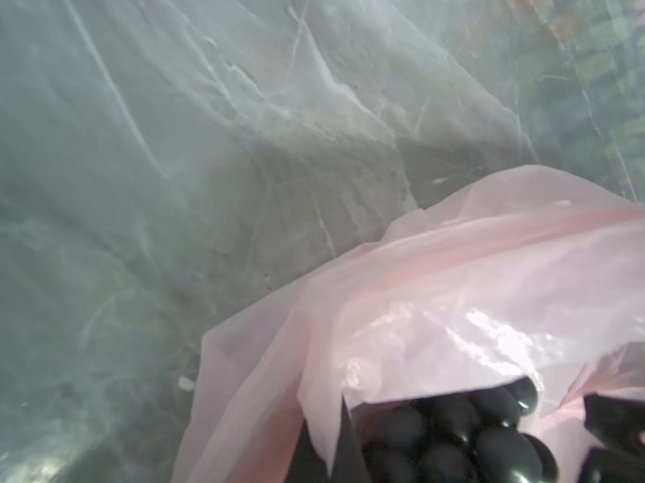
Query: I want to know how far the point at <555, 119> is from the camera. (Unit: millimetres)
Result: It's roughly 192 millimetres from the lens.
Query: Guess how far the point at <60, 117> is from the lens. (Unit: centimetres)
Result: Roughly 8.5 centimetres.
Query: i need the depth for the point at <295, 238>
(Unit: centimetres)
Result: Around 11.2 centimetres.
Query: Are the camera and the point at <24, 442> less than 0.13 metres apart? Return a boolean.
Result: True
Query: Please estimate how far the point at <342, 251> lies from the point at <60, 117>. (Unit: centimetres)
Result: roughly 9.9 centimetres
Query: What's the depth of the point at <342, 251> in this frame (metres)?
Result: Around 0.120 metres.
